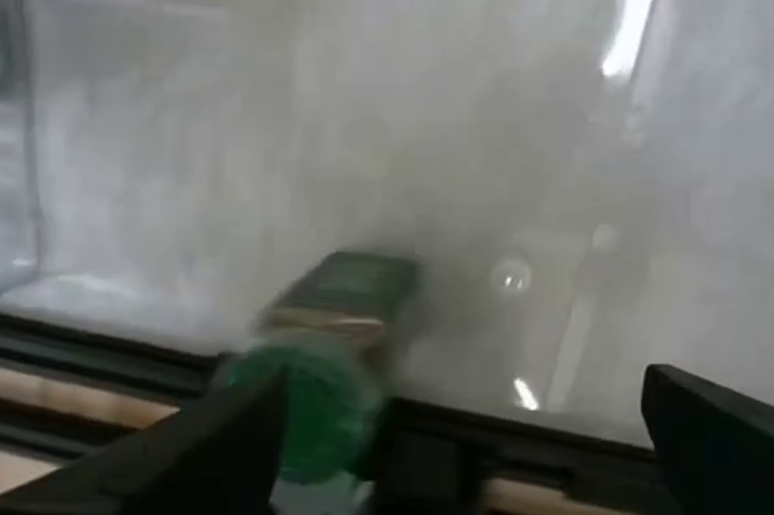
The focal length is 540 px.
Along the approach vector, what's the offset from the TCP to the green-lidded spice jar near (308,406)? 1.3 inches
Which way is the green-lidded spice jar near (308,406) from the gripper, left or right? left
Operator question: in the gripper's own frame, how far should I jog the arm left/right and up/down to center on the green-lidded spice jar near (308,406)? left by 1.6 inches, then down by 1.0 inches
